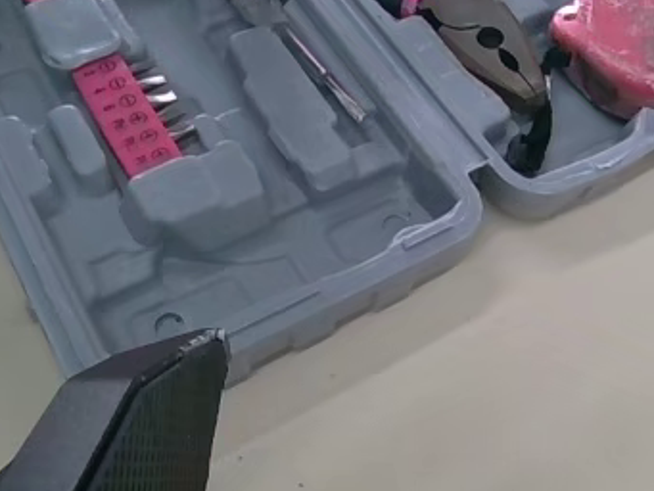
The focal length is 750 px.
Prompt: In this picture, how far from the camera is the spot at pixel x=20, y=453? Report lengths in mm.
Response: Close to 68mm.

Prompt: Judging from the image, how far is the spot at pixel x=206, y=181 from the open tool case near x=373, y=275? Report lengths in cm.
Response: About 5.6cm, straight-line.

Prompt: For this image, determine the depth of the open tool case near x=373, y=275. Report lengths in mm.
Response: Around 199mm.

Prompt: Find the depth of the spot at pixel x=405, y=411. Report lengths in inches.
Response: Approximately 7.7in.

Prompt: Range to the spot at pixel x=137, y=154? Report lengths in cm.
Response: Estimated at 22.3cm.

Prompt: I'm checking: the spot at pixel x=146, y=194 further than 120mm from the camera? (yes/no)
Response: Yes

